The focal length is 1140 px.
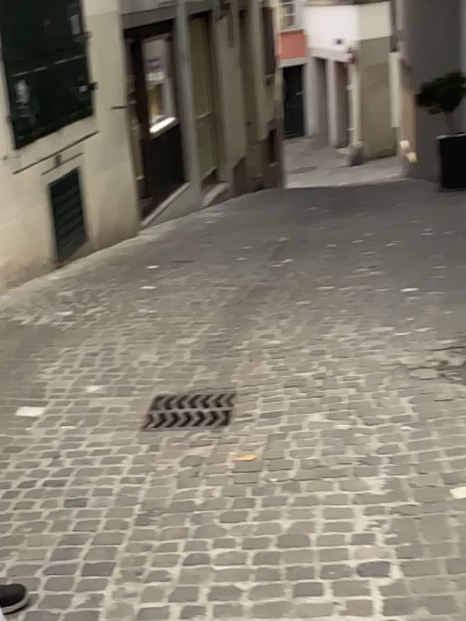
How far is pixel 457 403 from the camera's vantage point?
4467mm

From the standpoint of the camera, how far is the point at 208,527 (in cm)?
356

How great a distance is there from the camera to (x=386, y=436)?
4.21m

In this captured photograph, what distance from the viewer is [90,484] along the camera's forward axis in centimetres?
402

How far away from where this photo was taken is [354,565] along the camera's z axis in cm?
320

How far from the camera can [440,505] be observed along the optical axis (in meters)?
3.54

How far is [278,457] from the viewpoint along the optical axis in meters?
4.11
